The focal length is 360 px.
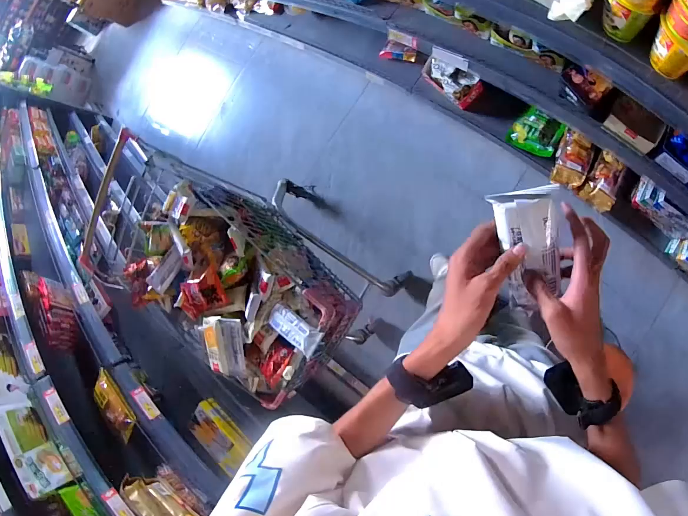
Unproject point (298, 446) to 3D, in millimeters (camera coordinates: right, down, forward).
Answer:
(-48, 177, 306)

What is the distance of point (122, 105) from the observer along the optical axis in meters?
2.57

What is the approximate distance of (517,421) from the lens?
35.6 centimetres

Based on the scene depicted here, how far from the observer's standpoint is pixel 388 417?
0.36 m

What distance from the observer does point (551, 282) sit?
32.5cm

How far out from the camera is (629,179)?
0.89m

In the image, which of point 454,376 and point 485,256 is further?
point 454,376

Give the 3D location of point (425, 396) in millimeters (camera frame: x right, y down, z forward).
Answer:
(90, 160, 385)

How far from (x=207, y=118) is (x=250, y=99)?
1.296 ft

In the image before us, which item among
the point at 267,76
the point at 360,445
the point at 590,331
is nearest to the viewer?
the point at 590,331

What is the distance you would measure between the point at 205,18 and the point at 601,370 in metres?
2.56

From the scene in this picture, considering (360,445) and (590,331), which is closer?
(590,331)

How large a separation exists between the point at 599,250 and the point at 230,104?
7.415ft

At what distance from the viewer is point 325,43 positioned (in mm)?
1440

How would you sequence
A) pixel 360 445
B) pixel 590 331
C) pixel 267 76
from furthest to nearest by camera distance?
pixel 267 76 > pixel 360 445 > pixel 590 331

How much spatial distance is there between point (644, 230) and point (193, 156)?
247.5 centimetres

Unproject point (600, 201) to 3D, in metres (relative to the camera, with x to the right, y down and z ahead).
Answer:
(0.773, -0.164, 0.880)

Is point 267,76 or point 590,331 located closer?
point 590,331

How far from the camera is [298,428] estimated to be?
1.090 feet

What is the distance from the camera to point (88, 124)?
7.065 feet

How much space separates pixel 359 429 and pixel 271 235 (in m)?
0.71

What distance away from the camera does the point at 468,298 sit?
31.1 centimetres

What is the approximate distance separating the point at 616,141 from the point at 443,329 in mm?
716
